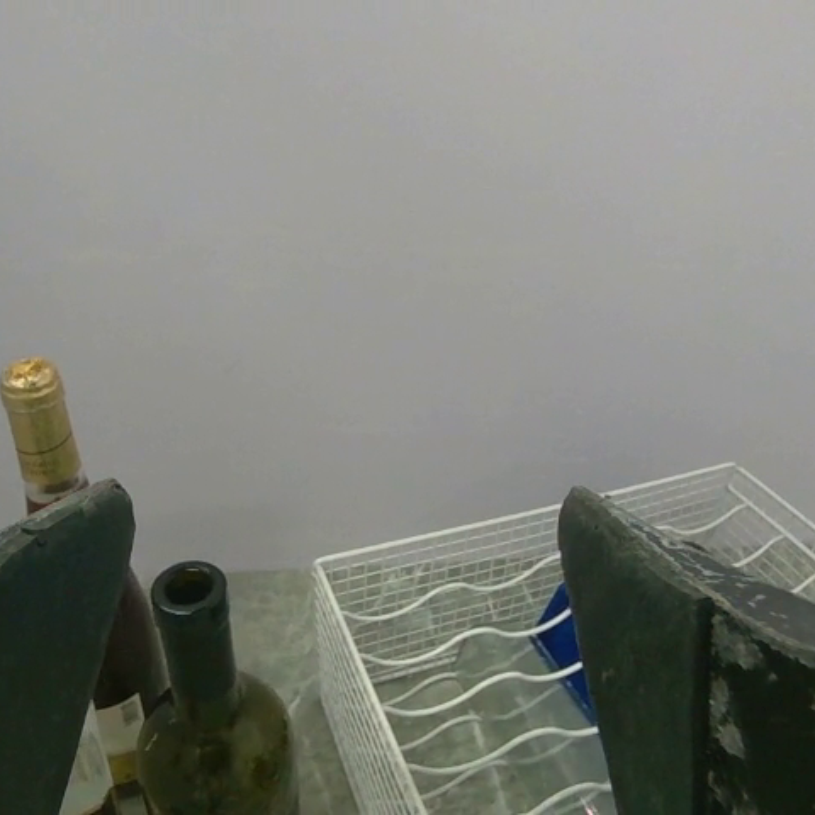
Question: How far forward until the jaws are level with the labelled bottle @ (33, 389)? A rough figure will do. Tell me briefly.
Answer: Something like 15 cm.

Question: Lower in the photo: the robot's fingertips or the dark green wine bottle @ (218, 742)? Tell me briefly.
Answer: In the photo, the dark green wine bottle @ (218, 742) appears lower than the robot's fingertips.

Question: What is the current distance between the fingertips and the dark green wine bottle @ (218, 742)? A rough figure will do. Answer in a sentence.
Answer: The fingertips are 23 cm from the dark green wine bottle @ (218, 742).

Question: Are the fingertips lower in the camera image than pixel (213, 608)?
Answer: No.

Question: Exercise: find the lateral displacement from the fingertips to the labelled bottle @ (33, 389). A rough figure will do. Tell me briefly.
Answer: Looks like 16 cm to the left.

